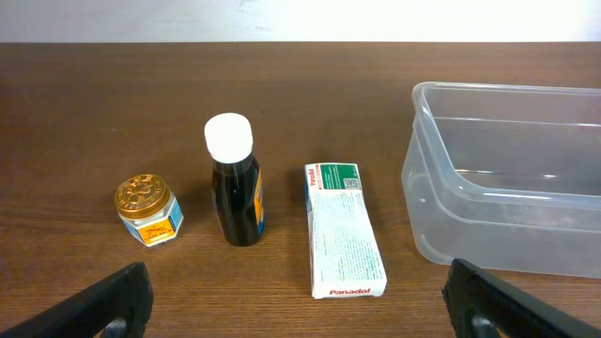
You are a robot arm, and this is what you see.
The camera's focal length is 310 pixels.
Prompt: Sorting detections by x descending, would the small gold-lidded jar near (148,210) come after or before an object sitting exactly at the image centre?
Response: after

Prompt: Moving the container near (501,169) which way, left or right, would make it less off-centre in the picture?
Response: left

